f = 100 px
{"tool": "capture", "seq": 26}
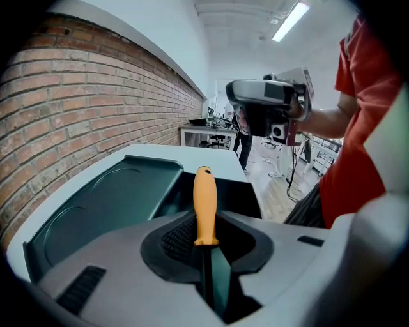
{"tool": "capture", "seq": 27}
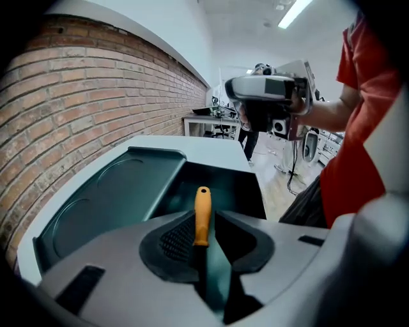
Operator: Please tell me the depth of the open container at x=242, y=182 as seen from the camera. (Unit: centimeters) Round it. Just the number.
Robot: 17
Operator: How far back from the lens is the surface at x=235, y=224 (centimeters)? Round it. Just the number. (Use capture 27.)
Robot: 8
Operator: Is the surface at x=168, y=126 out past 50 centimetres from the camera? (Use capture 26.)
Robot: yes
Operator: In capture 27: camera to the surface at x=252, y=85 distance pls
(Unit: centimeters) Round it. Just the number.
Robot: 9
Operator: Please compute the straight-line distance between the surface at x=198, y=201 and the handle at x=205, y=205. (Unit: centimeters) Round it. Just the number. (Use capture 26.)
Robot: 1
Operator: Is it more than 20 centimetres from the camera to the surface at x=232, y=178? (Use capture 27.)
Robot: no
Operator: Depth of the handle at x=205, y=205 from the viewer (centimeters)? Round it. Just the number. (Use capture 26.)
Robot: 10
